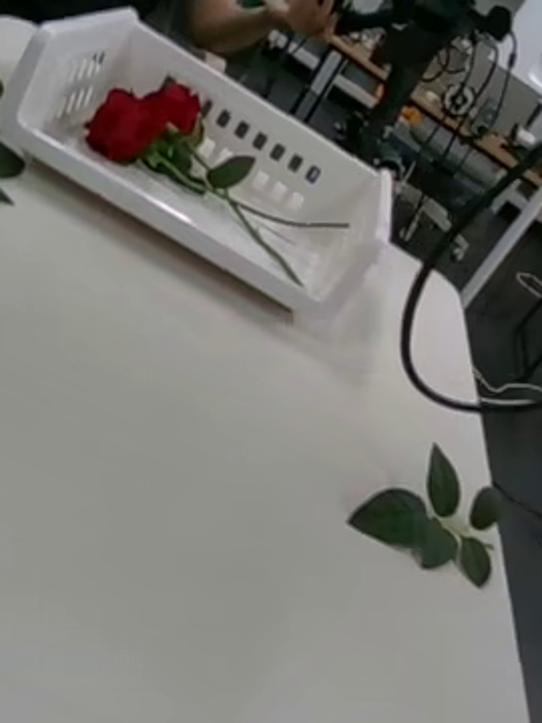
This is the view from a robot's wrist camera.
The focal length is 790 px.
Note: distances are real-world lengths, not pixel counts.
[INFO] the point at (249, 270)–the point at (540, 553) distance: 174.3 centimetres.
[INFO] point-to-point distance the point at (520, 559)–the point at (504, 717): 172.9 centimetres.
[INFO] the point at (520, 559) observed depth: 210.6 centimetres.
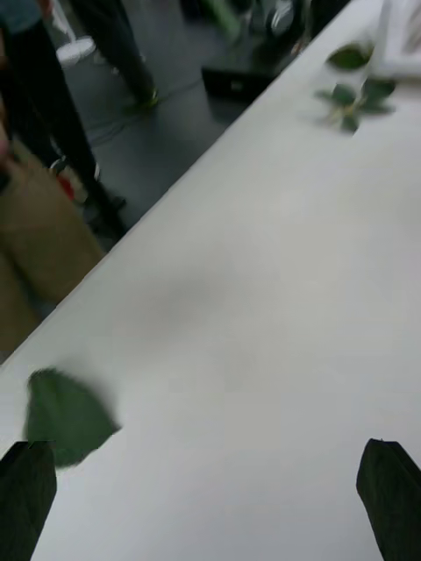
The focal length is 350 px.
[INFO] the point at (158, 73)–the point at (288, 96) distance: 254.3 centimetres.
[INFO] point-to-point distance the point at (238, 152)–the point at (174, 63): 272.3 centimetres.
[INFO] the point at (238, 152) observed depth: 52.6 centimetres.
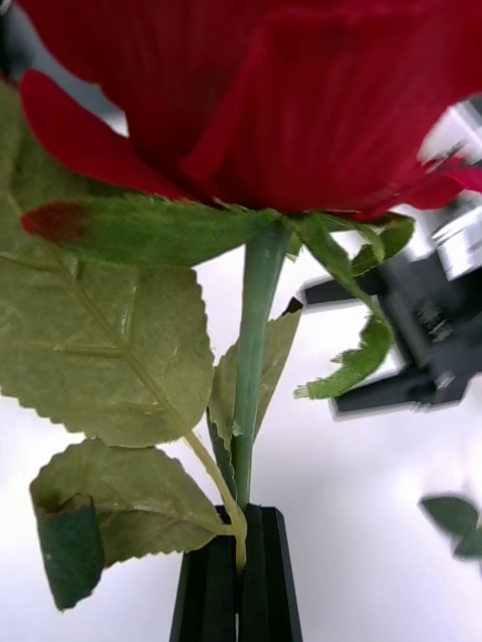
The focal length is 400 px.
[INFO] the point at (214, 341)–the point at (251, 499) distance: 15.9 centimetres.
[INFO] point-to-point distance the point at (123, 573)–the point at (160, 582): 3.1 centimetres.
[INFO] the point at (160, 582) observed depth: 30.8 centimetres.
